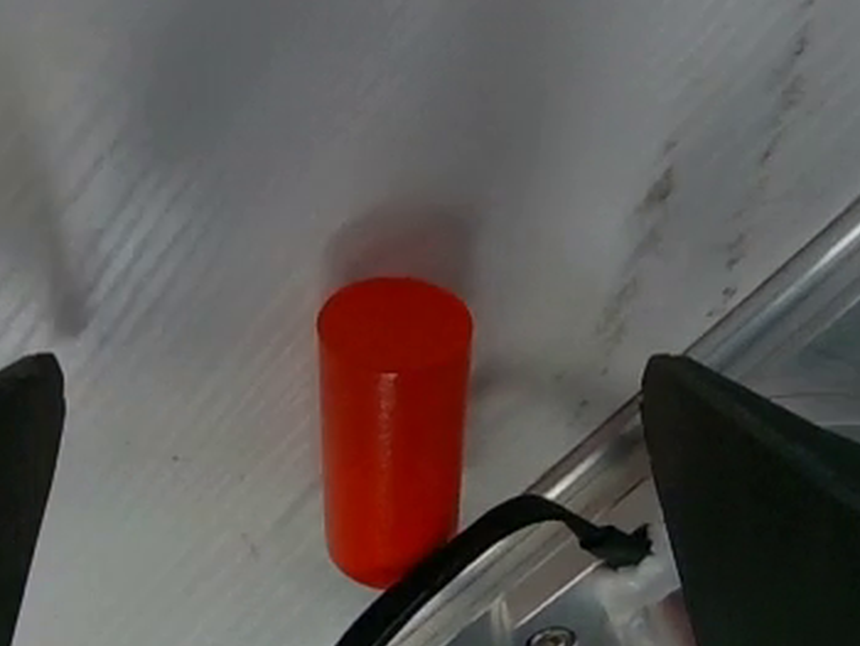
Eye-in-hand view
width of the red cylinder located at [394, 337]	0.02 m
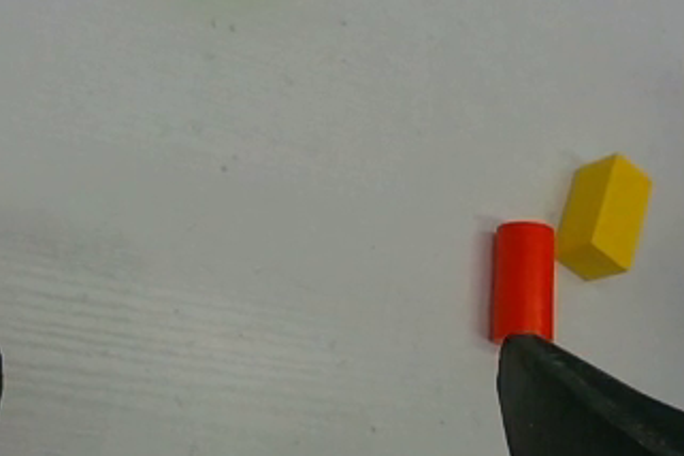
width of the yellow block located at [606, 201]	0.03 m
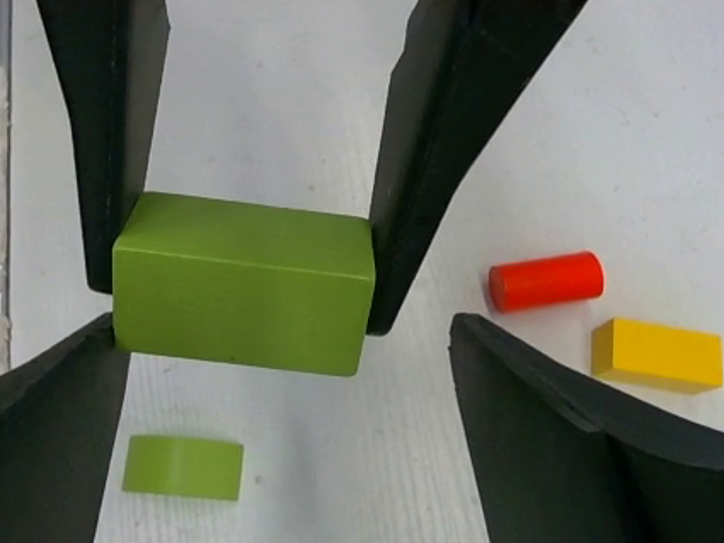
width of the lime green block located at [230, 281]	0.04 m
